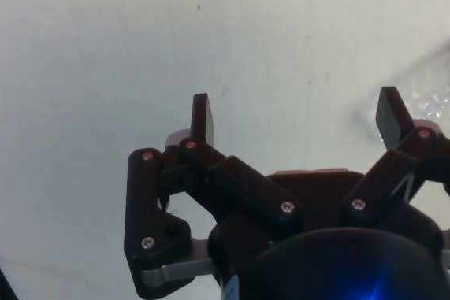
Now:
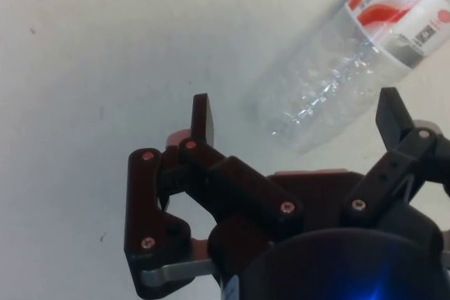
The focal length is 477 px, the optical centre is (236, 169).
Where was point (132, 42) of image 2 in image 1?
[278, 35]
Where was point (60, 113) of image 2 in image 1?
[189, 86]
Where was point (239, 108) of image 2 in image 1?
[342, 113]
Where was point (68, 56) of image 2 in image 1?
[219, 35]
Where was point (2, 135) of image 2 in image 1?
[130, 95]
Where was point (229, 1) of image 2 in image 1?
[372, 17]
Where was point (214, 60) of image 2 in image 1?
[339, 65]
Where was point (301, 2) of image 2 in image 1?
[428, 31]
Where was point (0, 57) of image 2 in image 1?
[161, 23]
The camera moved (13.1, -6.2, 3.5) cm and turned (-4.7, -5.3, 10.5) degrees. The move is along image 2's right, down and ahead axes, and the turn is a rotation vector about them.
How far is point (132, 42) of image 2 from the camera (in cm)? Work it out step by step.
In image 1: (278, 35)
Lens distortion: small
With the camera's turn undone = (278, 35) rotated by (4.7, 5.3, -10.5) degrees = (295, -20)
Parallax in x = 295 − 132 = 163 px
Pixels from centre = 295 − 236 = 59 px
Depth = (focal length × move right − pixels from centre × move ahead) ÷ parallax = (477 × 13.1 − 59 × 3.5) ÷ 163 = (6248.7 − 206.5) ÷ 163 = 6042.2 ÷ 163 = 37.1 cm
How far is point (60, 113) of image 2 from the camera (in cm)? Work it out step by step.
In image 1: (189, 86)
Lens distortion: small
With the camera's turn undone = (189, 86) rotated by (4.7, 5.3, -10.5) degrees = (215, 52)
Parallax in x = 215 − 60 = 155 px
Pixels from centre = 215 − 236 = -21 px
Depth = (focal length × move right − pixels from centre × move ahead) ÷ parallax = (477 × 13.1 − (-21) × 3.5) ÷ 155 = (6248.7 − (-73.5)) ÷ 155 = 6322.2 ÷ 155 = 40.8 cm
